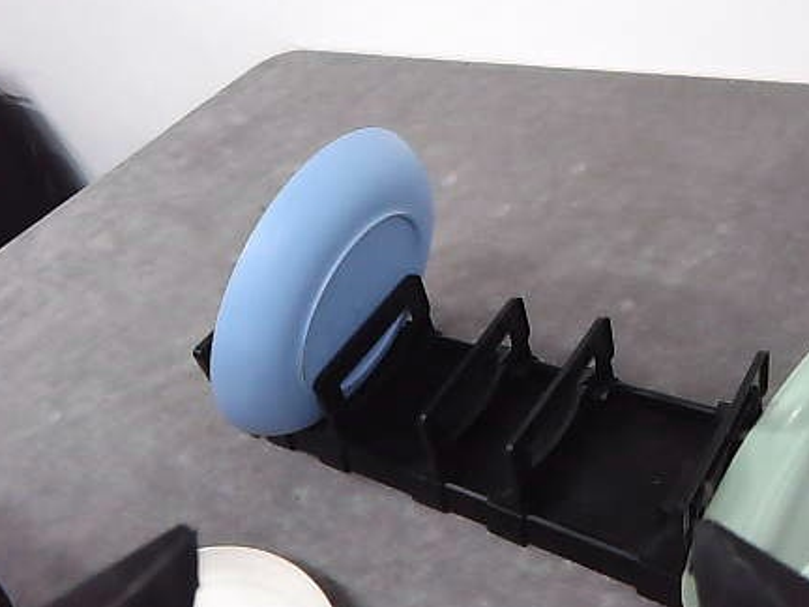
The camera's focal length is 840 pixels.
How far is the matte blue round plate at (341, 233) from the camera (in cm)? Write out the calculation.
Physical size ≈ 18.2 cm
Edges: (223, 414), (409, 148)
Size in pixels = sqrt((409 - 223)^2 + (414 - 148)^2) = 325 px
Distance = focal length * physical size / size in pixels = 840 * 18.2 / 325 = 47.0 cm
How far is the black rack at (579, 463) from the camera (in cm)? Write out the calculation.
Physical size ≈ 22.2 cm
Edges: (357, 330), (717, 480)
Size in pixels = sqrt((717 - 357)^2 + (480 - 330)^2) = 390 px
Distance = focal length * physical size / size in pixels = 840 * 22.2 / 390 = 47.8 cm
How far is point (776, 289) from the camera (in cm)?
55.0
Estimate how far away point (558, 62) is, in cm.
85.2
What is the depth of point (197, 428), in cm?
60.4
